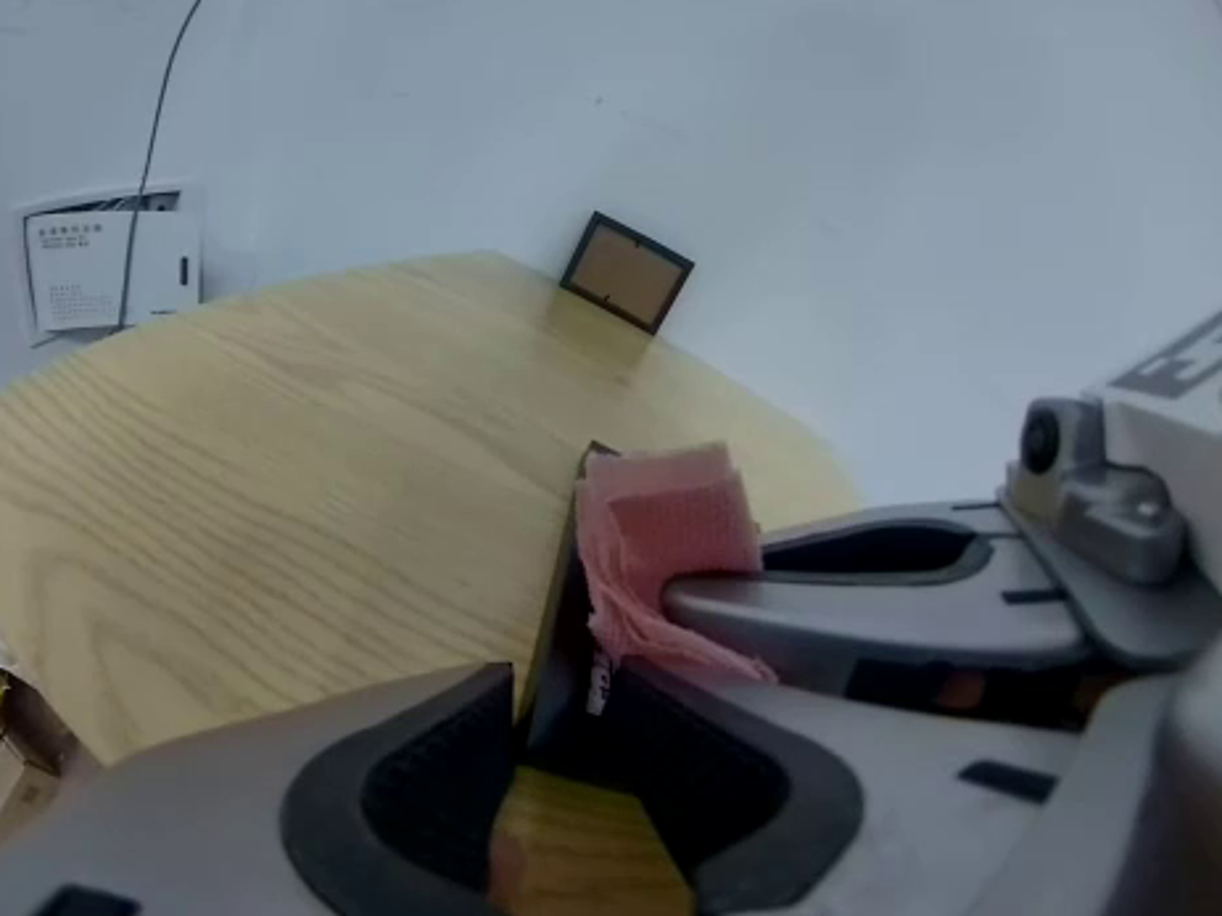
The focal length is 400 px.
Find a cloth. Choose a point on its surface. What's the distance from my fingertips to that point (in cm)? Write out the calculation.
Where the fingertips would meet: pixel (587, 642), depth ≈ 11.0 cm
Cloth: pixel (663, 534), depth ≈ 11.0 cm
Ahead = object depth − fingertip depth = 11.0 − 11.0 = 0.0 cm
Right of the fingertips ≈ 2.1 cm
Down from the fingertips ≈ -3.2 cm
Straight-line distance = √(ahead² + right² + down²) = √(0.0² + 2.1² + (-3.2)²) = 3.8 cm
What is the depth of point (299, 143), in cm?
47.4
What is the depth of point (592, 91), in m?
0.395
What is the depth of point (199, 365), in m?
0.145
